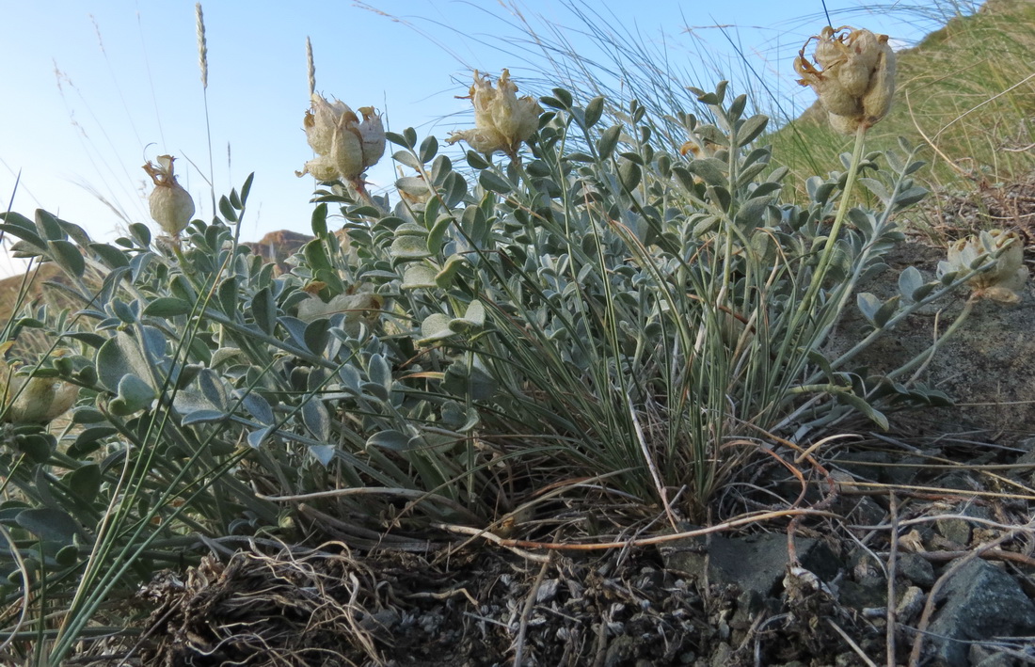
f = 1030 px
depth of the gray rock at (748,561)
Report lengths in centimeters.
Approx. 28.8 centimeters.
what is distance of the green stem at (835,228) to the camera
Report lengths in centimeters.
Approx. 31.5 centimeters.
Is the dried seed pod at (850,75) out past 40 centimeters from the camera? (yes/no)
No.
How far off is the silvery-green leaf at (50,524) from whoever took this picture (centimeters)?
Approx. 30.1 centimeters.
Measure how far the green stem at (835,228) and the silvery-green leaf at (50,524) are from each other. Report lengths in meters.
Approx. 0.251 meters.
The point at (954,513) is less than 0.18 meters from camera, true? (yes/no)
No.
